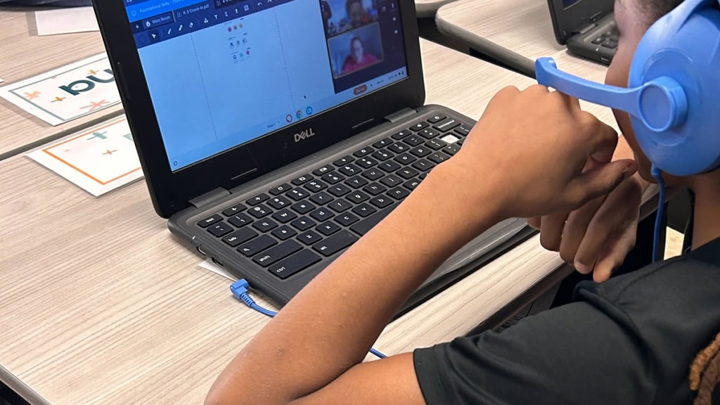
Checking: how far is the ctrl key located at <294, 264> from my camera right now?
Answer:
98.2 centimeters.
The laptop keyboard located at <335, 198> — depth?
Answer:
106.5 centimeters.
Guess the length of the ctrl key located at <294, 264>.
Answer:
3.8 centimeters.
